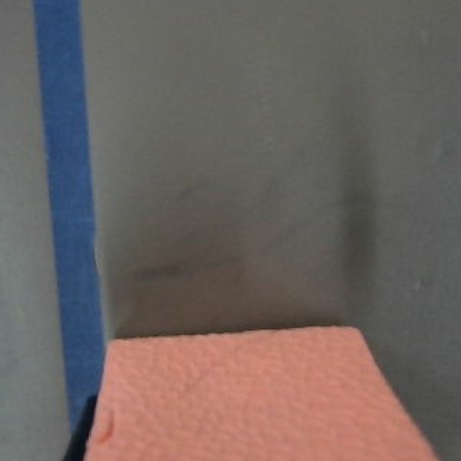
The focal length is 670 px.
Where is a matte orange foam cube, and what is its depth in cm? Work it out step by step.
Pixel: (256, 430)
Endpoints: (93, 429), (417, 429)
Size in pixels = 417 − 93 = 324 px
Physical size ≈ 5.7 cm
Distance = focal length × physical size / size in pixels = 670 × 5.7 / 324 = 11.8 cm
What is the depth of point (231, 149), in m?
0.151
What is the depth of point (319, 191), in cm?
15.3
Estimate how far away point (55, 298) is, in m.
0.157
